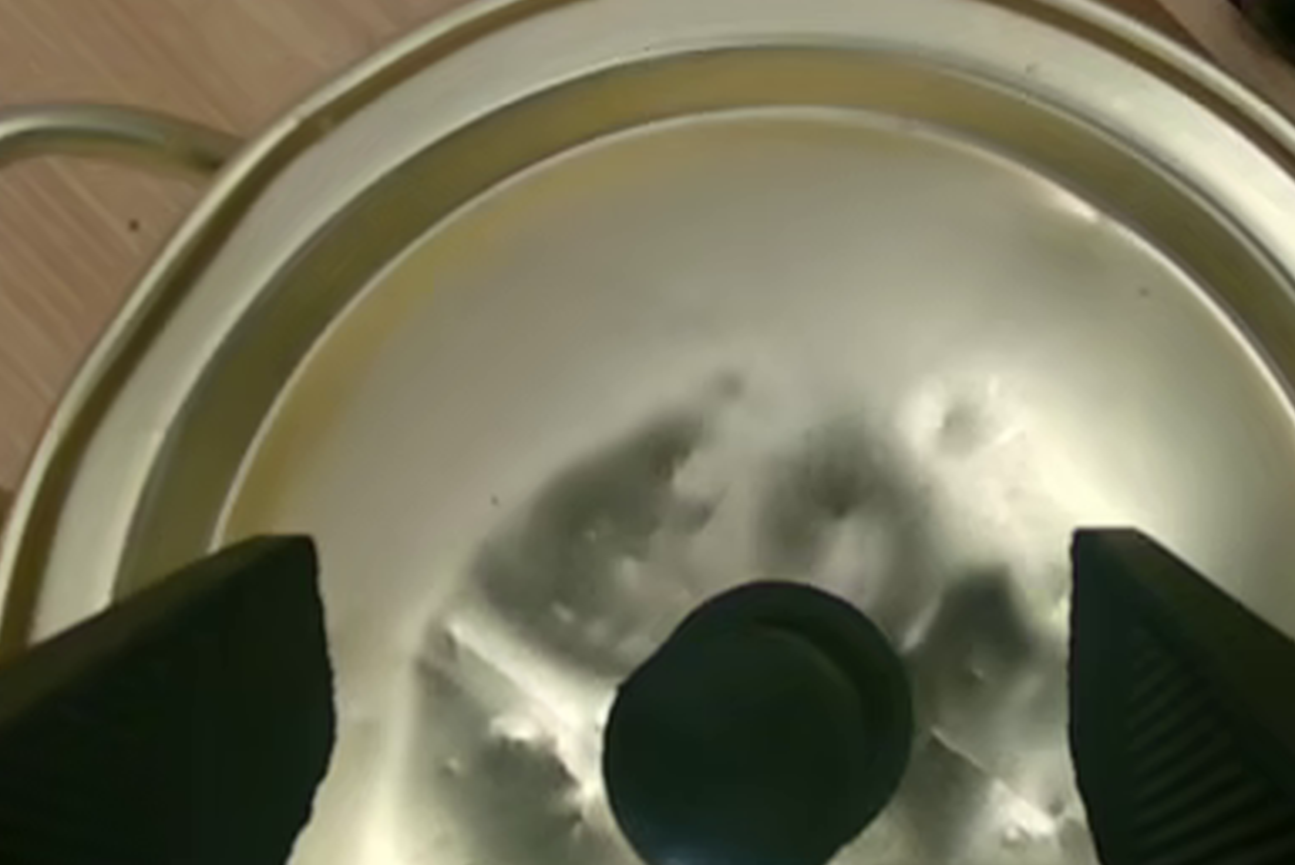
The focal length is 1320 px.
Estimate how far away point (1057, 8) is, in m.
0.15
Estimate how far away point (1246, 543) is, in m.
0.14
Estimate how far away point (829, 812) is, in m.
0.11
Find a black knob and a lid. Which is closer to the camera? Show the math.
Black knob: at (761, 738), depth ≈ 11.3 cm
Lid: at (845, 304), depth ≈ 14.8 cm
Comparison: 11.3 < 14.8
Closer to the camera: black knob
